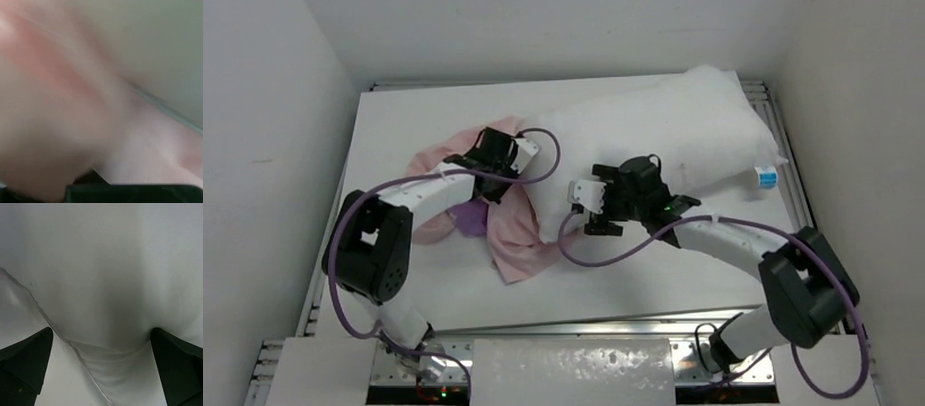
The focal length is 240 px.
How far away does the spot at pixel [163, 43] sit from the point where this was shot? 15 centimetres.
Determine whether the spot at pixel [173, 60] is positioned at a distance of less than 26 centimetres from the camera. Yes.
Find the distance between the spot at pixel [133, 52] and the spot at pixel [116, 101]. 3 centimetres.
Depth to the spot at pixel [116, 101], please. 16 centimetres.
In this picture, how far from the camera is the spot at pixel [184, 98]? 15 centimetres.
